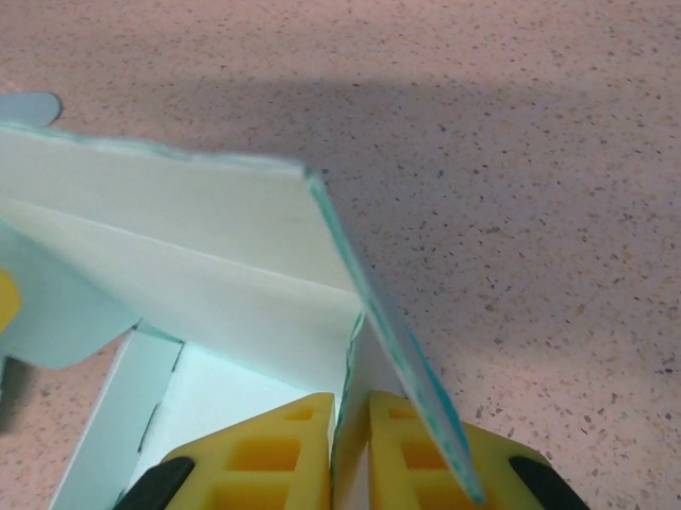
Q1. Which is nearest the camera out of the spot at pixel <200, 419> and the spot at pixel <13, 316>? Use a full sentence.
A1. Of the spot at pixel <200, 419> and the spot at pixel <13, 316>, the lower depth value goes to the spot at pixel <13, 316>.

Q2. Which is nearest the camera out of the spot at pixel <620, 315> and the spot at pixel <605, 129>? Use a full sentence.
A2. Of the spot at pixel <620, 315> and the spot at pixel <605, 129>, the lower depth value goes to the spot at pixel <620, 315>.

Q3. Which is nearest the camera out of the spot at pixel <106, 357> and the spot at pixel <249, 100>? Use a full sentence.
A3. Of the spot at pixel <106, 357> and the spot at pixel <249, 100>, the lower depth value goes to the spot at pixel <106, 357>.

